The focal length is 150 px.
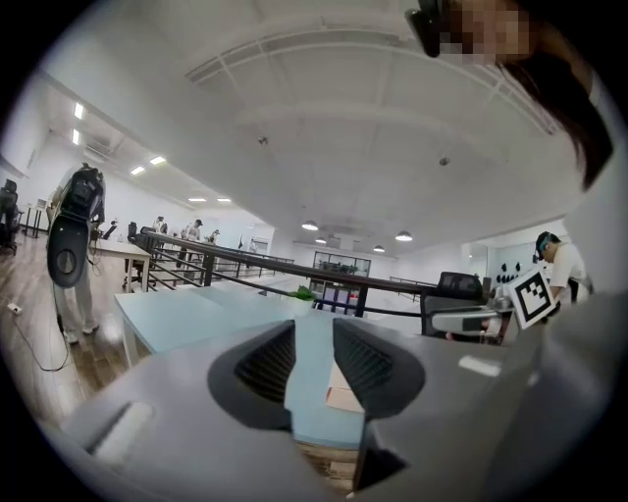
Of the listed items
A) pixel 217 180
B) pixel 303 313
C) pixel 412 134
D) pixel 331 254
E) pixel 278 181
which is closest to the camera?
pixel 303 313

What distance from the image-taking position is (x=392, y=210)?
392.0 cm

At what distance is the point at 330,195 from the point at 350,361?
13.959 feet

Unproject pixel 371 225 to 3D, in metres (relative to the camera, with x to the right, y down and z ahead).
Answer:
(2.085, -0.763, 5.095)

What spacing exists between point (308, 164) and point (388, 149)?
1.66 m

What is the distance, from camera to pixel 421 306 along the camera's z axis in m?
0.81

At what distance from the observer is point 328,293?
673.0 cm

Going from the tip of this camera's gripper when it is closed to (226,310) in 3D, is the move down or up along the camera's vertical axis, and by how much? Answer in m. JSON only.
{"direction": "down", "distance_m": 0.248}

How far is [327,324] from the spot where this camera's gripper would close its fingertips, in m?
0.69

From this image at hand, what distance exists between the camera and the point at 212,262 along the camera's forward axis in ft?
3.98

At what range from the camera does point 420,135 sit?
1795 millimetres

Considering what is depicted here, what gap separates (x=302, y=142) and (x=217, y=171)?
1.67m

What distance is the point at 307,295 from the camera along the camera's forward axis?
2.506 ft

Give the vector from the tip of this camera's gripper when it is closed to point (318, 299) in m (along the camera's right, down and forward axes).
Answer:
(0.027, 0.332, 0.935)

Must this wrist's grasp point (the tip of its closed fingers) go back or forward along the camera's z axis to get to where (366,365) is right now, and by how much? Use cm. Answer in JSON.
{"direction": "back", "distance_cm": 3.9}

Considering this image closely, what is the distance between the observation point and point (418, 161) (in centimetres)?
227.2

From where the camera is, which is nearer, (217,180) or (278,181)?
(217,180)

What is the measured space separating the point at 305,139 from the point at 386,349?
3128 millimetres

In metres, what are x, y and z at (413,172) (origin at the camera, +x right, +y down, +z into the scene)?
(2.093, -1.575, 2.548)

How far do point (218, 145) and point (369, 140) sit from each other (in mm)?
2632

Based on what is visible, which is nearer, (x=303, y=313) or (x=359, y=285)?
(x=303, y=313)

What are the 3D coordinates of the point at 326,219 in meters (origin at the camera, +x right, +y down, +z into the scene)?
(0.469, -1.041, 5.403)

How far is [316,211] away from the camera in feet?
16.32

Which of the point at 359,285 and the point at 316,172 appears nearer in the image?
the point at 359,285

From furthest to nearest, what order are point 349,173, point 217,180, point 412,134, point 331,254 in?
1. point 331,254
2. point 349,173
3. point 217,180
4. point 412,134

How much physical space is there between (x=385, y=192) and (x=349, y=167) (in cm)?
117.4

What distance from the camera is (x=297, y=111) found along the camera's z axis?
185.1 centimetres
